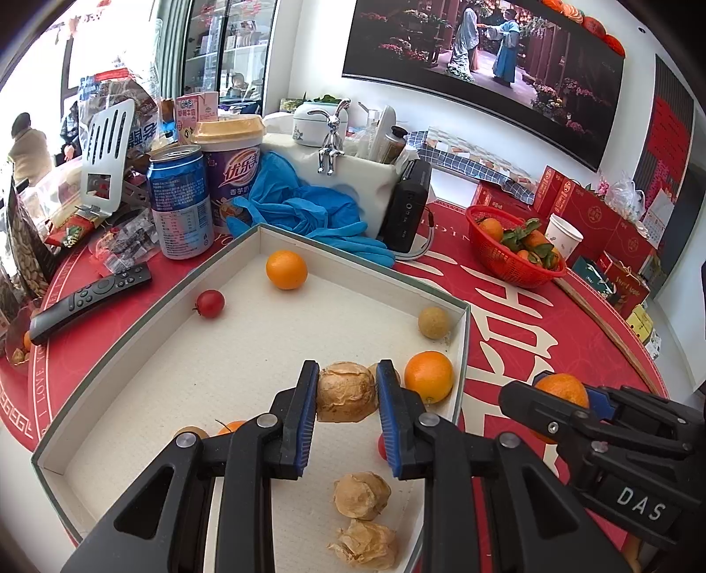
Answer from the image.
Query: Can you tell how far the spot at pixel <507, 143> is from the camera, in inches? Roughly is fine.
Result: 53in
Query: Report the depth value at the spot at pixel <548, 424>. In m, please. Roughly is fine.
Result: 0.08m
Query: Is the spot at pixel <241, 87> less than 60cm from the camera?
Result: no
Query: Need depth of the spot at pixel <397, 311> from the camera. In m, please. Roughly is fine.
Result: 0.24m
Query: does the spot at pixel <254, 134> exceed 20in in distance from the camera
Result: no
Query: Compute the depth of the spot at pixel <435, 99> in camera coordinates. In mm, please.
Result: 1333mm
